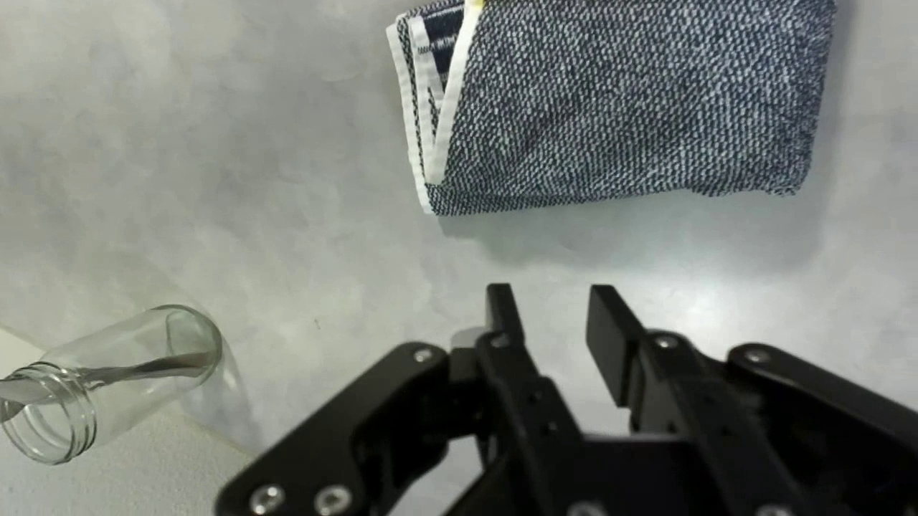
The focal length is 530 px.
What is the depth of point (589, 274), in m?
0.359
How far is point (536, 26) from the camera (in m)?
0.268
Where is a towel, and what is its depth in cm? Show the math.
Pixel: (581, 101)
Edge pixels: (402, 107), (819, 107)
Span in the image = 819 - 402 = 417 px
Actual span ≈ 23.0 cm
Distance from the camera = focal length × actual span / span in the image = 530 × 23.0 / 417 = 29.2 cm
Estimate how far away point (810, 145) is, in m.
0.269
